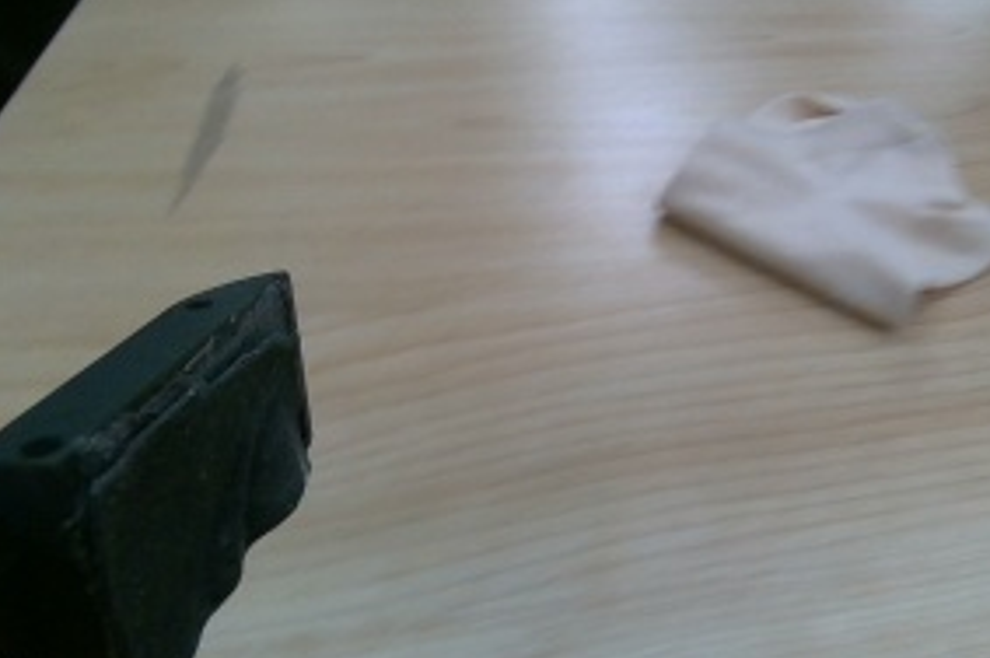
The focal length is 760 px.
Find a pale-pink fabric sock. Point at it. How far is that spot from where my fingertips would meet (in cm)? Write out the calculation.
Where the fingertips would meet: pixel (666, 337), depth: about 11.4 cm
Pale-pink fabric sock: pixel (816, 187), depth: about 23.9 cm
Ahead = object depth - fingertip depth = 23.9 - 11.4 = 12.5 cm
Right of the fingertips: about 5.8 cm
Down from the fingertips: about -3.9 cm
Distance = sqrt(ahead^2 + right^2 + down^2) = sqrt(12.5^2 + 5.8^2 + (-3.9)^2) = 14.3 cm
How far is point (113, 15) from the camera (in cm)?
31.9
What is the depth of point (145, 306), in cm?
20.5
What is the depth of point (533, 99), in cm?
29.2
